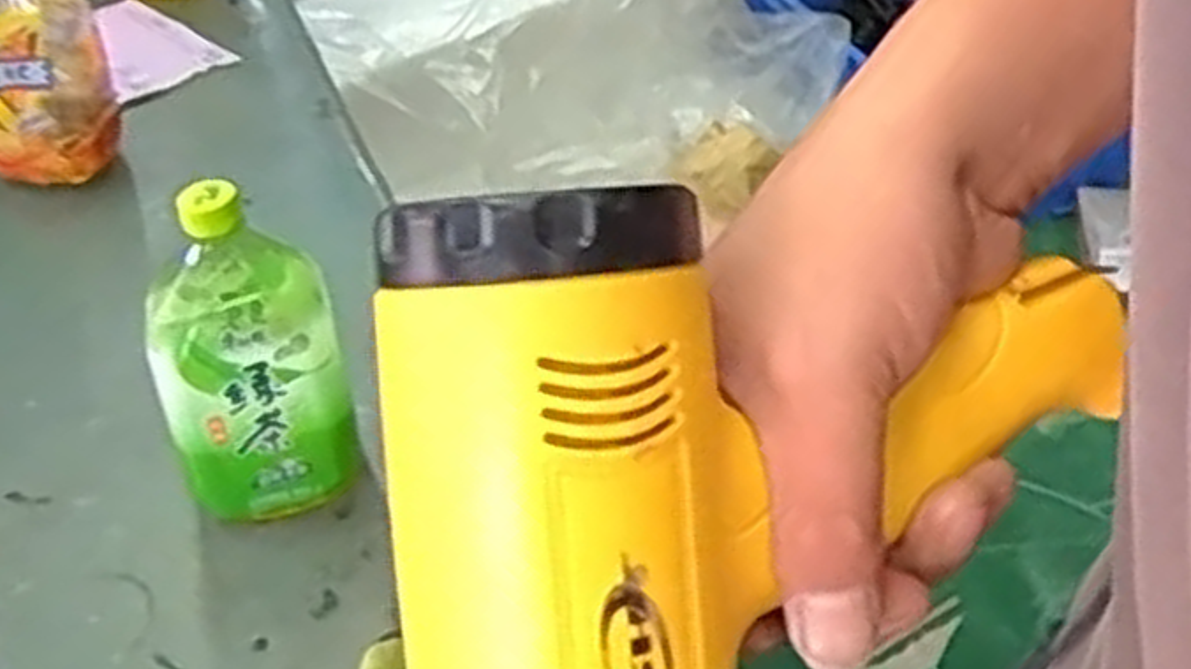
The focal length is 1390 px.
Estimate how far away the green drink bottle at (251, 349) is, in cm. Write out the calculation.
Edge pixels: (201, 178), (284, 516)
Physical size ≈ 19.6 cm
Apparent size = sqrt((284 - 201)^2 + (516 - 178)^2) = 348 px
Distance from the camera = focal length * physical size / apparent size = 1390 * 19.6 / 348 = 78.3 cm
